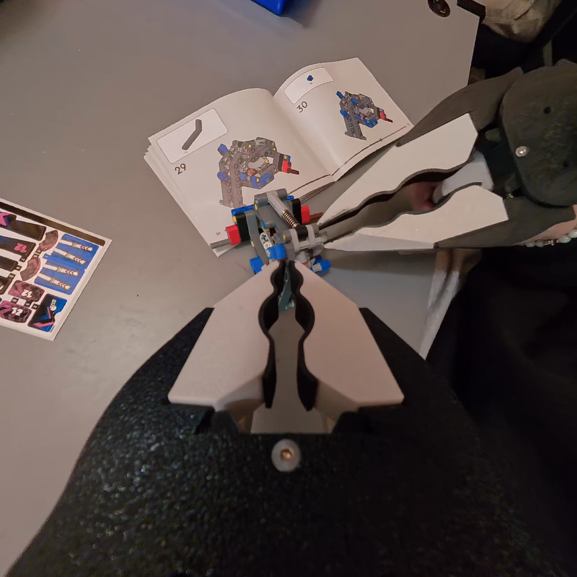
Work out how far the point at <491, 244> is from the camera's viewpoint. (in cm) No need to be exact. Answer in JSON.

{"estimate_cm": 14}

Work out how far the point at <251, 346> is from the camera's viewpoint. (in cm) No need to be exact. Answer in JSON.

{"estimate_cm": 8}

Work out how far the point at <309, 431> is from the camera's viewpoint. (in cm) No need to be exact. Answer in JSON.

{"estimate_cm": 19}

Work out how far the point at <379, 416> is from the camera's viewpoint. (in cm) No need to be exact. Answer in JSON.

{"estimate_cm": 6}

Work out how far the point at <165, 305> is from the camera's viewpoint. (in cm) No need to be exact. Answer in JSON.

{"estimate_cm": 18}

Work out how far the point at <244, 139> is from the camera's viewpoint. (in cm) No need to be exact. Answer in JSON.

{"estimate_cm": 21}

